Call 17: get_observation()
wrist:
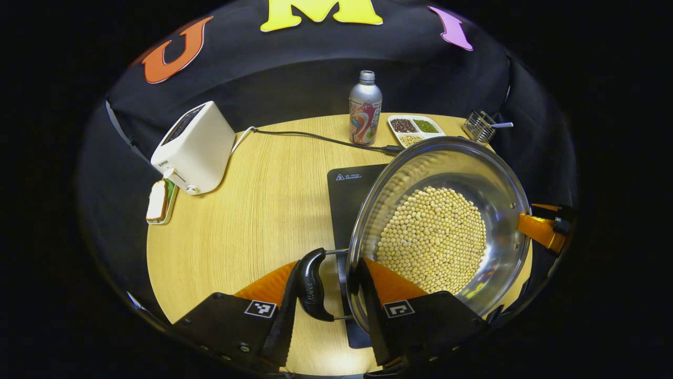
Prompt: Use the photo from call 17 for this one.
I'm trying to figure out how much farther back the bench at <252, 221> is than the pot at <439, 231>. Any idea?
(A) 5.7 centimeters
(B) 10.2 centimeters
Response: (B) 10.2 centimeters

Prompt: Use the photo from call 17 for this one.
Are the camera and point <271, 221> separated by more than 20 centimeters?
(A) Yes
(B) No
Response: (A) Yes

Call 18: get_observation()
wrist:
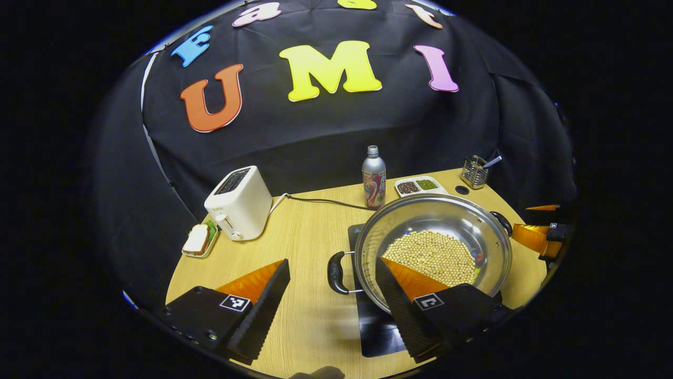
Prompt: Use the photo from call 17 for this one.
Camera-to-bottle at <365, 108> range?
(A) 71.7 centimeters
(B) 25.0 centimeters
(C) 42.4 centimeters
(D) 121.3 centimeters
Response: (B) 25.0 centimeters

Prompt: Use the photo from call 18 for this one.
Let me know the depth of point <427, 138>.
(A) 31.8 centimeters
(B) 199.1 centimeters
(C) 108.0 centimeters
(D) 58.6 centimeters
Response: (D) 58.6 centimeters

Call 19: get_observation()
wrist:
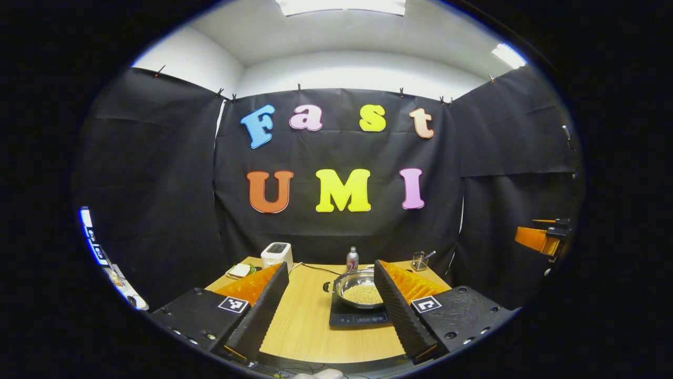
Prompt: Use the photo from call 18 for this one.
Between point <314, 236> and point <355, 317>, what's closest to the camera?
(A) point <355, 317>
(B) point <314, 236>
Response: (A) point <355, 317>

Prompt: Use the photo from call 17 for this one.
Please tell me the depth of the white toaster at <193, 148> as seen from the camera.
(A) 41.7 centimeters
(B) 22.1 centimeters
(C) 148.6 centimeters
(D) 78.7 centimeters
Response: (B) 22.1 centimeters

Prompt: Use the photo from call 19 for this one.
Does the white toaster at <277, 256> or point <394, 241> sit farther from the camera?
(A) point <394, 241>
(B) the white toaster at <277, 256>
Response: (A) point <394, 241>

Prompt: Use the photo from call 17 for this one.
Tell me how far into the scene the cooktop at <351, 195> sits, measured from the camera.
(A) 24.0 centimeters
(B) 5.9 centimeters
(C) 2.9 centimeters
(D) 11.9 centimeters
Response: (A) 24.0 centimeters

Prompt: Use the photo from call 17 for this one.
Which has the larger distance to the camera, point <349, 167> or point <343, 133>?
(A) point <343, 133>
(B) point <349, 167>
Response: (A) point <343, 133>

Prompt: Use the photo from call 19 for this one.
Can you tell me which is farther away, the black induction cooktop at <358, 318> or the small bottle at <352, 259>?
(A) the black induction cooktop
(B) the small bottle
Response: (B) the small bottle

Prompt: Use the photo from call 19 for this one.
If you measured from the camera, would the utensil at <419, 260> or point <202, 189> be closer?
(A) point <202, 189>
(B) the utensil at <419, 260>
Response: (B) the utensil at <419, 260>

